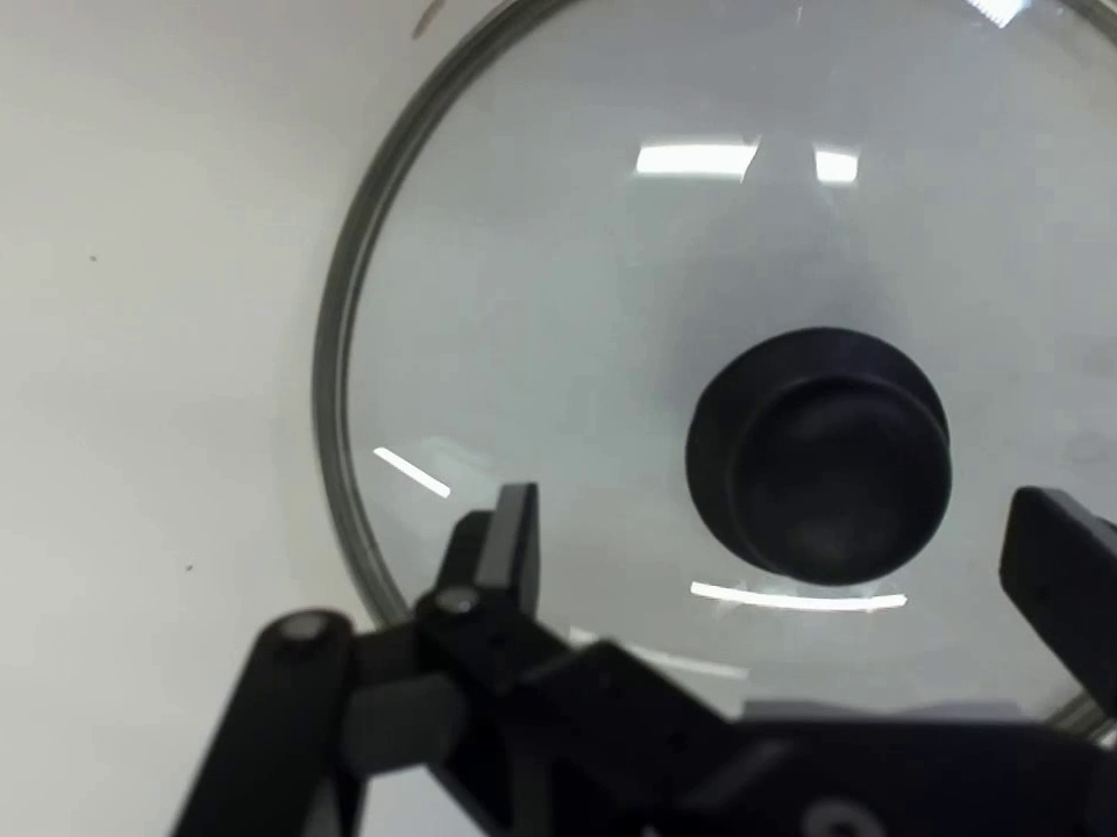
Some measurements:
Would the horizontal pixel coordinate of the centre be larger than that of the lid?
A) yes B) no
B) no
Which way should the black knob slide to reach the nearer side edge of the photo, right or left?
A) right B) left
A) right
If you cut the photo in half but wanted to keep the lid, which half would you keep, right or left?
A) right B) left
A) right
